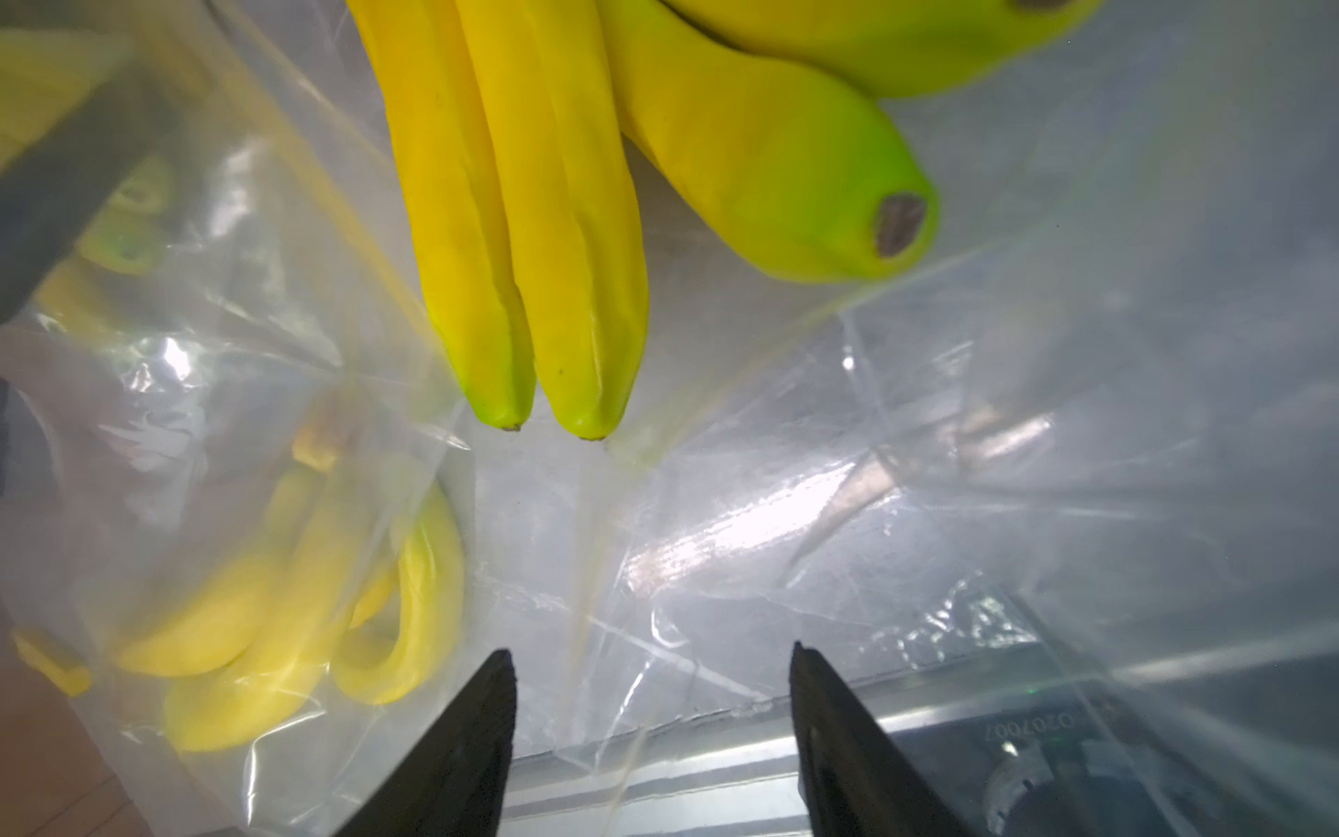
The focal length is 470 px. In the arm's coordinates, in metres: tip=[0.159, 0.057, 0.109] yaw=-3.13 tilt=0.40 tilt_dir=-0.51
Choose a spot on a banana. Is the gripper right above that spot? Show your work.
Banana: pixel (551, 217)
Spot straight below the gripper: (745, 478)
Error right in the image ≈ -0.036 m
Error up in the image ≈ 0.085 m
Image right, in the arm's axes = (cos(yaw), sin(yaw)) = (cos(-3.13), sin(-3.13)) = (-1.000, -0.012)
Image up, in the arm's axes = (-sin(yaw), cos(yaw)) = (0.012, -1.000)
Move = error right * image right + error up * image up = -0.036 * (-1.000, -0.012) + 0.085 * (0.012, -1.000) = (0.037, -0.085) m
Target = tip + move = (0.159, 0.057) + (0.037, -0.085) = (0.196, -0.028) m
Length of the move = sqrt(0.037^2 + (-0.085)^2) = 0.093 m
Lined up (within 0.02 m)? 0.093 >= 0.02, so no
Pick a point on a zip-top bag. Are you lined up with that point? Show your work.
Zip-top bag: pixel (797, 471)
Spot straight below the gripper: (745, 478)
Error right in the image ≈ 0.020 m
Error up in the image ≈ 0.006 m
Image right, in the arm's axes = (cos(yaw), sin(yaw)) = (cos(-3.13), sin(-3.13)) = (-1.000, -0.012)
Image up, in the arm's axes = (-sin(yaw), cos(yaw)) = (0.012, -1.000)
Move = error right * image right + error up * image up = 0.020 * (-1.000, -0.012) + 0.006 * (0.012, -1.000) = (-0.020, -0.006) m
Target = tip + move = (0.159, 0.057) + (-0.020, -0.006) = (0.139, 0.051) m
Length of the move = sqrt((-0.020)^2 + (-0.006)^2) = 0.021 m
Lined up (within 0.02 m)? 0.021 >= 0.02, so no
